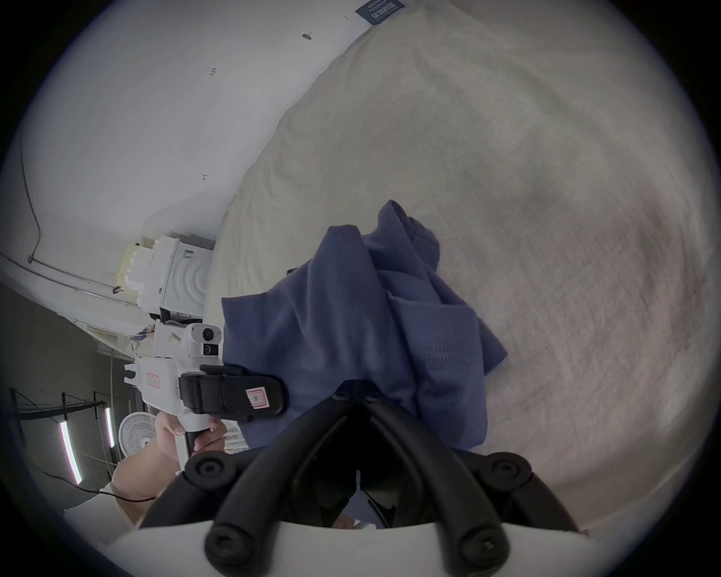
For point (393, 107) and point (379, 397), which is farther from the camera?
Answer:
point (393, 107)
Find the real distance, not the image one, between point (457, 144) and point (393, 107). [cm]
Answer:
10.0 centimeters
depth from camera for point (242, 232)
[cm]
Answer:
50.4 centimeters
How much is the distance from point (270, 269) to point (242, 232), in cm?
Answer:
31.3 centimeters
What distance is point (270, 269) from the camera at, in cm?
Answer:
28.6 centimeters
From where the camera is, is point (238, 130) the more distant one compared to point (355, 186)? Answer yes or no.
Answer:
yes
